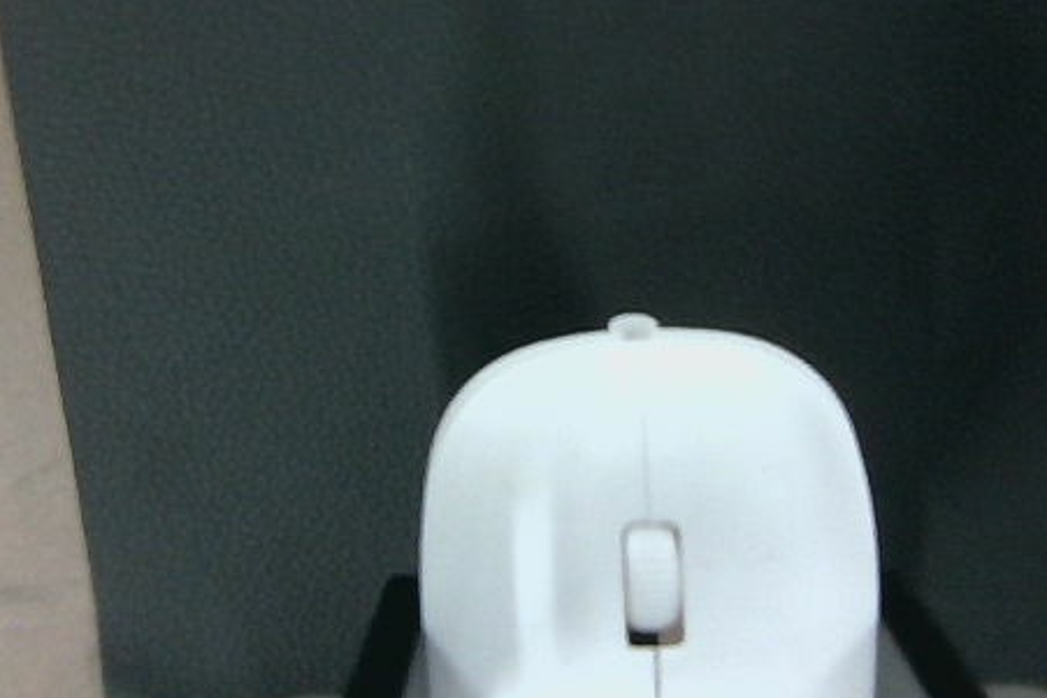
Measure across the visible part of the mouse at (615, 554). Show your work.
Real size ~ 5.6 cm
Opposite edges: (421, 554), (876, 554)
Size in pixels = 876 - 421 = 455 px
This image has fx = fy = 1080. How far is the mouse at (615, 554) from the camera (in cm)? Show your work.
Depth = focal length * real size / size in pixels = 1080 * 5.6 / 455 = 13.3 cm
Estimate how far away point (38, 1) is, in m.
0.15
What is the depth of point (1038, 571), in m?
0.18
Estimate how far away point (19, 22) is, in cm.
15.0
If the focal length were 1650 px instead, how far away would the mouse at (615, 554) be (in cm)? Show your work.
Depth = focal length * real size / size in pixels = 1650 * 5.6 / 455 = 20.3 cm
